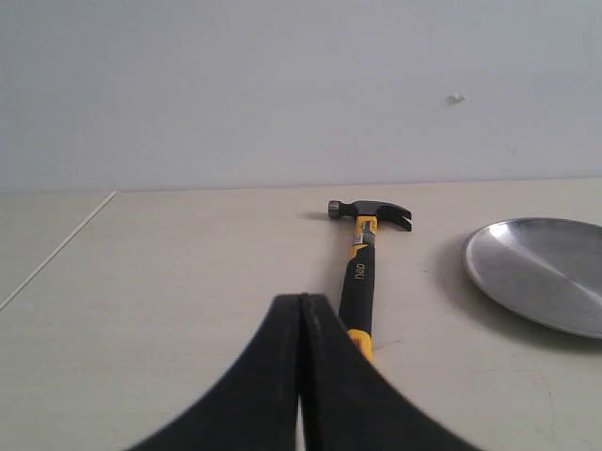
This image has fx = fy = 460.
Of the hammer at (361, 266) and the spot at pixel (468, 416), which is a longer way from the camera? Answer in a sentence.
Comparing how far the hammer at (361, 266) and the spot at pixel (468, 416) are from the camera, the farther is the hammer at (361, 266).
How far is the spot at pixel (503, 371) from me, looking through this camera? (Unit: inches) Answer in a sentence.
From the look of it, the spot at pixel (503, 371) is 14.2 inches from the camera.
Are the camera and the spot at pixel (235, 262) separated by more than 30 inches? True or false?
False.
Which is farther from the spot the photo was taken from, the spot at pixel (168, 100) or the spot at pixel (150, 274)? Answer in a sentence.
For the spot at pixel (168, 100) versus the spot at pixel (150, 274), the deeper object is the spot at pixel (168, 100).
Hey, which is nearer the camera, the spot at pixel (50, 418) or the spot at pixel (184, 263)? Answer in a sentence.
Of the spot at pixel (50, 418) and the spot at pixel (184, 263), nearest the camera position is the spot at pixel (50, 418).
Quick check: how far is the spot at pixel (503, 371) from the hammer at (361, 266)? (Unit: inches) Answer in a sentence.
The vector from the spot at pixel (503, 371) to the hammer at (361, 266) has a length of 6.0 inches.
